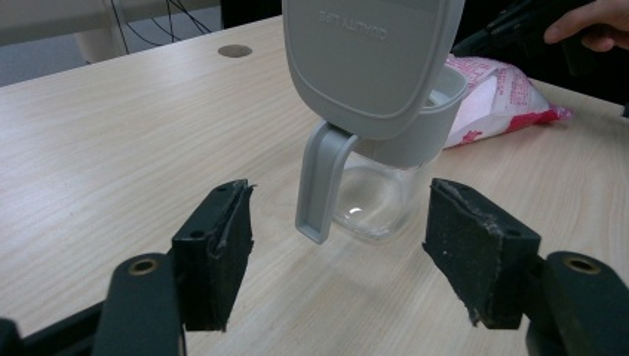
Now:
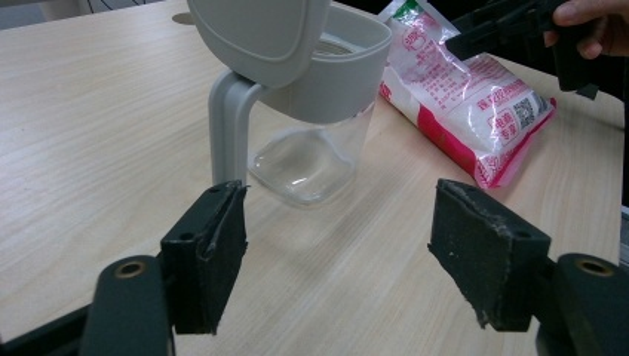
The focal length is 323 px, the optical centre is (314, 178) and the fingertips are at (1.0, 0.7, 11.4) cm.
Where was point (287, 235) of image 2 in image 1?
[362, 270]
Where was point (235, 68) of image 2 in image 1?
[329, 120]
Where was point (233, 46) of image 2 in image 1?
[333, 102]
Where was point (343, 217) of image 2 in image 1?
[413, 251]
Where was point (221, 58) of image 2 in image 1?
[316, 110]
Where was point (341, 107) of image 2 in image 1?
[425, 153]
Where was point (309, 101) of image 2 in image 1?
[397, 148]
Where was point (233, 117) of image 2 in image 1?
[330, 167]
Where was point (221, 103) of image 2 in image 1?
[315, 151]
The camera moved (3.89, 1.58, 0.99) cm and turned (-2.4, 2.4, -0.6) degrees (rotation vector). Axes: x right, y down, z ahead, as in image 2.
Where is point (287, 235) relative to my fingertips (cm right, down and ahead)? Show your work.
In image 1: (362, 270)
Lens distortion: small
With the camera's turn undone = (362, 270) rotated by (2.4, -2.4, 0.6) degrees = (347, 256)
Disparity in x = 347 − 287 = 60 px
Pixels from centre = 347 − 314 = 33 px
Depth = (focal length × move right − pixels from centre × move ahead) / disparity = (323 × 3.89 − 33 × 0.99) / 60 = (1256.47 − 32.67) / 60 = 1223.8 / 60 = 20.4 cm
Right of the camera = (x − centre x) × depth / focal length = (287 − 314) × 20.4 / 323 = -1.7 cm
Down from the camera = (y − centre y) × depth / focal length = (235 − 178) × 20.4 / 323 = 3.6 cm
Offset = (right, down, depth) − fingertips = (-1.7, 3.6, 20.4) − (1.0, 0.7, 11.4) = (-2.7, 2.9, 9.0) cm
If I closed now, would that point be between the fingertips? no
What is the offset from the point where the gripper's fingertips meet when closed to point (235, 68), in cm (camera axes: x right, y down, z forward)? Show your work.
In image 1: (329, 120)
Lens distortion: small
With the camera's turn undone = (329, 120) rotated by (2.4, -2.4, 0.6) degrees = (316, 106)
Disparity in x = 316 − 235 = 81 px
Pixels from centre = 316 − 314 = 2 px
Depth = (focal length × move right − pixels from centre × move ahead) / disparity = (323 × 3.89 − 2 × 0.99) / 81 = (1256.47 − 1.98) / 81 = 1254.49 / 81 = 15.5 cm
Right of the camera = (x − centre x) × depth / focal length = (235 − 314) × 15.5 / 323 = -3.8 cm
Down from the camera = (y − centre y) × depth / focal length = (68 − 178) × 15.5 / 323 = -5.3 cm
Offset = (right, down, depth) − fingertips = (-3.8, -5.3, 15.5) − (1.0, 0.7, 11.4) = (-4.8, -6.0, 4.1) cm
If I closed now, would that point be between the fingertips? no
